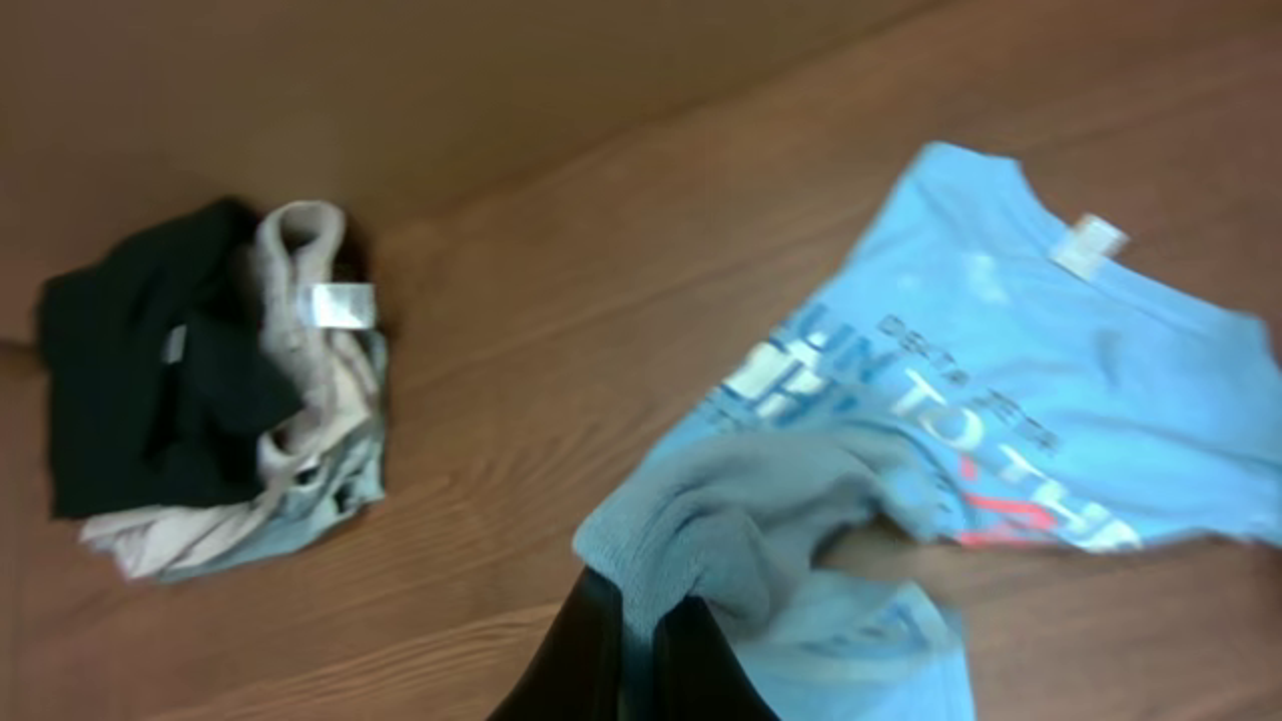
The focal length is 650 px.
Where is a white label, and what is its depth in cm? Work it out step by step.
Location: (1092, 243)
Endpoints: (1068, 271), (1109, 223)
Span in pixels = √((1109 - 1068)² + (271 - 223)²) = 63 px
Physical span ≈ 4.7 cm
Depth = focal length · physical span / span in pixels = 650 · 4.7 / 63 = 48.5 cm
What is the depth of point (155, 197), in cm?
49.7
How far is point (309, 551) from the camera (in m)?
0.562
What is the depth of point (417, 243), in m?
0.623
